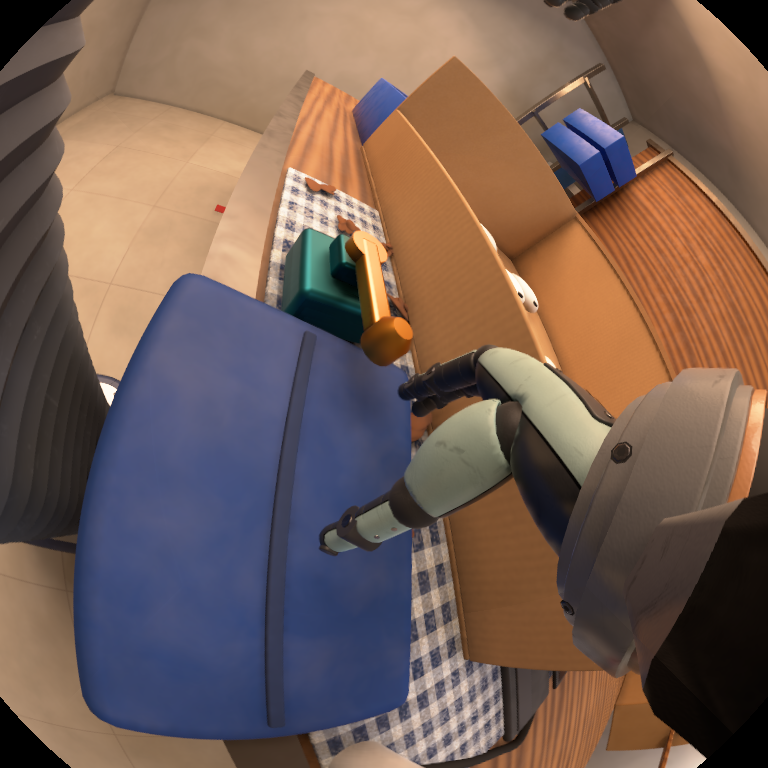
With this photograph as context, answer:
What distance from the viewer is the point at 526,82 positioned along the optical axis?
134.4cm

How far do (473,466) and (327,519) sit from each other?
0.392 feet

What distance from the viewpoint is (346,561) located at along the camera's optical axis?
0.511 ft

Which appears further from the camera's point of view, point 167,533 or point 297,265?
point 297,265

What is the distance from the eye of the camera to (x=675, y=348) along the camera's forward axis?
3.692 feet

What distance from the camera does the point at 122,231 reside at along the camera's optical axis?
2.542 feet

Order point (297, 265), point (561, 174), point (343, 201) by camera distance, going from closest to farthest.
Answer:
point (297, 265), point (343, 201), point (561, 174)

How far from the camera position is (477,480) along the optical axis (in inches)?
2.90

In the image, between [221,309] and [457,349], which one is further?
[457,349]

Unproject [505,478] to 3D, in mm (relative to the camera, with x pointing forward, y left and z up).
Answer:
(74, -33, -26)

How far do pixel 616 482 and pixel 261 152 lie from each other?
488mm

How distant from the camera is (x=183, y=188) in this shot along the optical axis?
1042 millimetres

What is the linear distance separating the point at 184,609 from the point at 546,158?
11.544 ft

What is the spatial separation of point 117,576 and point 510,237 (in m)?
1.173

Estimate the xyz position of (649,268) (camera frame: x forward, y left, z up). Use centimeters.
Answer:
(125.5, -168.0, 73.1)

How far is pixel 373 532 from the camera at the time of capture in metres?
0.095

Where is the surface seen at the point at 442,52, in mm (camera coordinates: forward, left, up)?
(1179, -432, 2449)

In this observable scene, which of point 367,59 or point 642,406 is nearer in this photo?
point 642,406

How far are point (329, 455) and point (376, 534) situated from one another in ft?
0.301

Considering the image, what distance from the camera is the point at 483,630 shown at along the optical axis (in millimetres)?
197

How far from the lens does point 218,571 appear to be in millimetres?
110

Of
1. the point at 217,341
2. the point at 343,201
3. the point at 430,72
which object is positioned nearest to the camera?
the point at 217,341

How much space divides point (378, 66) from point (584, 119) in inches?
58.69
